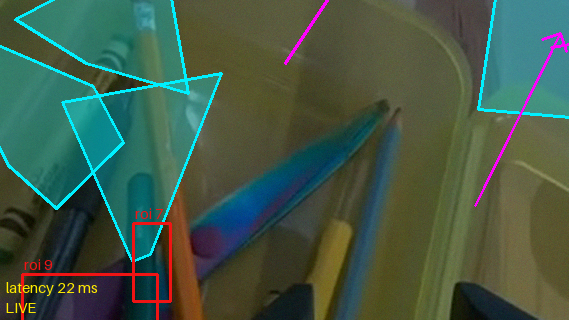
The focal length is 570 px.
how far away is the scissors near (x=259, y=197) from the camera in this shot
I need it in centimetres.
about 18.4cm

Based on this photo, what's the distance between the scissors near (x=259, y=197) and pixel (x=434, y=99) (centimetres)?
about 7.0cm

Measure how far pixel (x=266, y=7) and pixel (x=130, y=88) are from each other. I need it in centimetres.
about 6.2cm

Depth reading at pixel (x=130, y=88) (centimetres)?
about 19.4cm

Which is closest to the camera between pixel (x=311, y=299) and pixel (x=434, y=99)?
pixel (x=311, y=299)

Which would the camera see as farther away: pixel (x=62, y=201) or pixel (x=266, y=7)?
pixel (x=266, y=7)

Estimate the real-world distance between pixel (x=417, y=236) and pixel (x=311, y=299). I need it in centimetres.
about 9.7cm

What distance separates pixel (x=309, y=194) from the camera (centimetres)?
about 19.4cm

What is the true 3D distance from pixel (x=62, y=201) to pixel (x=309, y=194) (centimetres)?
about 7.7cm

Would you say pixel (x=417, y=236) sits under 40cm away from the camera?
yes

